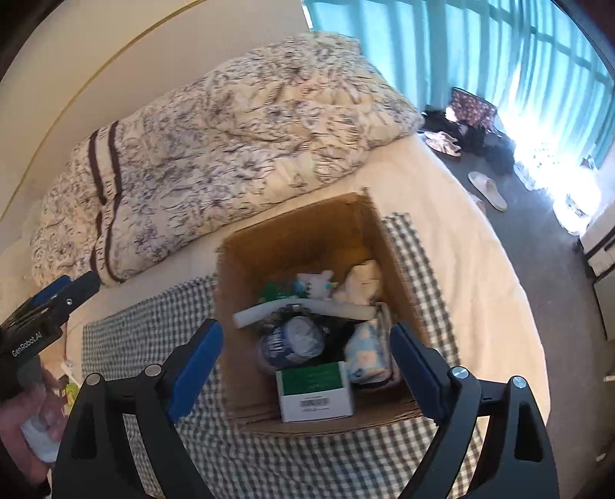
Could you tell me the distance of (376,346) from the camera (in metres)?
0.291

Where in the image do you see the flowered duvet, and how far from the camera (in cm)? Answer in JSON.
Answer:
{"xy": [230, 134], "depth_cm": 55.2}

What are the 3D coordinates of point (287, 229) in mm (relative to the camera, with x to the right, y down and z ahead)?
(-24, -42, 330)

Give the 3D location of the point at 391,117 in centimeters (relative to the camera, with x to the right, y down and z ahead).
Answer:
(18.1, -29.9, 41.2)

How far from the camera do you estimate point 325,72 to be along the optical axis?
45.7 centimetres

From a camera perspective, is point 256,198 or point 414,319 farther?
point 256,198

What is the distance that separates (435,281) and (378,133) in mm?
309

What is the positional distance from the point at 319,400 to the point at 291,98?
0.618 meters

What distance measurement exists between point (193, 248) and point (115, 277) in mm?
321

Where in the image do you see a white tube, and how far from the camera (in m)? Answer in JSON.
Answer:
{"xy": [268, 309], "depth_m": 0.322}

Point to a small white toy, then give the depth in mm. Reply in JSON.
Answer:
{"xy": [316, 282], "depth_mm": 358}

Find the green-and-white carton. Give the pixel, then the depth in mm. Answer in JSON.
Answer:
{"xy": [315, 391], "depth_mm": 269}

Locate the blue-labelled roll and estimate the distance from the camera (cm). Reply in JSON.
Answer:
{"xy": [288, 341], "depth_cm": 29.0}

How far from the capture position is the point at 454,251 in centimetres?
37.6

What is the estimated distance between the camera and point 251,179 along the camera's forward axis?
0.484 m

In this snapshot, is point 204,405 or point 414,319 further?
point 204,405

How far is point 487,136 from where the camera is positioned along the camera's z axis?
1.044 meters

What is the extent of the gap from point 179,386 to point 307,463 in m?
0.361

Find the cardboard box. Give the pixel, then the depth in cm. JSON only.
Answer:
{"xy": [246, 268], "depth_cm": 37.3}

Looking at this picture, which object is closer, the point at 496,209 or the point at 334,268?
the point at 334,268

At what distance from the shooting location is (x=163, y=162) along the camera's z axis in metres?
0.616

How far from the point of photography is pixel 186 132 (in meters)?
0.589

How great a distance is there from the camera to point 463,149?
1.104 m
